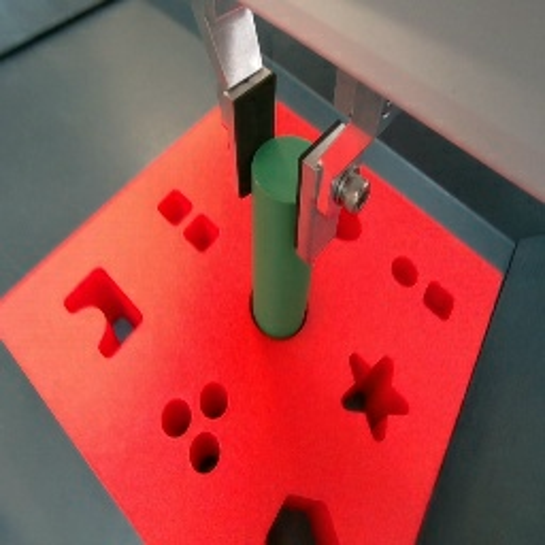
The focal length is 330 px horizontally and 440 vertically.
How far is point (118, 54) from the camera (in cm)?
36.5
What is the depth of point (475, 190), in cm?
31.0
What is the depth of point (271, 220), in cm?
14.0
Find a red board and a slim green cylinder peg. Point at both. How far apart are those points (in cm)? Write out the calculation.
Red board: at (199, 424), depth ≈ 16.9 cm
Slim green cylinder peg: at (282, 279), depth ≈ 16.3 cm
Gap across the image ≈ 7.0 cm
Depth gap = 16.9 − 16.3 = 0.6 cm
Total distance = √(gap across the image² + depth gap²) = √(7.0² + 0.6²) = 7.0 cm
